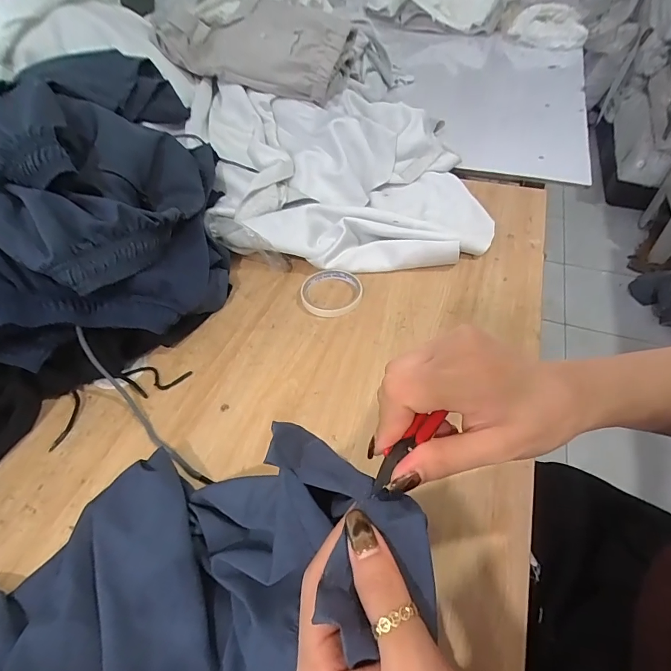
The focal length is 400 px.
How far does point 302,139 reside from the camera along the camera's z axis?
738 mm

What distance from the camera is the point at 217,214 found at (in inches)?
23.76

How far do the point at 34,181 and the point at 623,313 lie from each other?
6.148ft

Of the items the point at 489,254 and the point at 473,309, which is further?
the point at 489,254

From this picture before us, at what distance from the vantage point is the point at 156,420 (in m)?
0.456

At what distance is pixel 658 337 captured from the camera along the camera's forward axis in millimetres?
1510

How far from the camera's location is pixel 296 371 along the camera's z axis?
49.9 cm

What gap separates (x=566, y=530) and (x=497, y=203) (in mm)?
538

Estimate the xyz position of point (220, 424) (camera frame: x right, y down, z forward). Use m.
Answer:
(-0.130, 0.101, 0.452)

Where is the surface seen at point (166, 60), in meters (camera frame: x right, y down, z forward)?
(-0.296, -0.483, 0.701)

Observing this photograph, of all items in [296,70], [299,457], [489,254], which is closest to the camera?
[299,457]

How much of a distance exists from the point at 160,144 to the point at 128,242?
192mm

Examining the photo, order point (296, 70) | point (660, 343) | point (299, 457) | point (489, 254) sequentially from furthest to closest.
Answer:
point (660, 343), point (296, 70), point (489, 254), point (299, 457)

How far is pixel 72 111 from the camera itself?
522 millimetres

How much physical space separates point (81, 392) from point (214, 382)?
0.162 meters

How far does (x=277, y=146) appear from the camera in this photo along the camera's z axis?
71.9cm

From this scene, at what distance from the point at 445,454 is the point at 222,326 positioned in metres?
0.425

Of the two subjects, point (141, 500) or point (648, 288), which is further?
point (648, 288)

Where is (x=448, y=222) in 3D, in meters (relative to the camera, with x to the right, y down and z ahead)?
(0.188, -0.188, 0.664)

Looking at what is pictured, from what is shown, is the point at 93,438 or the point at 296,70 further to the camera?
the point at 296,70

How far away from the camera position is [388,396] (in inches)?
7.35

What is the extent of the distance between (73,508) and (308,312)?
0.344 meters

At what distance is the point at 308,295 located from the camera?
22.90 inches
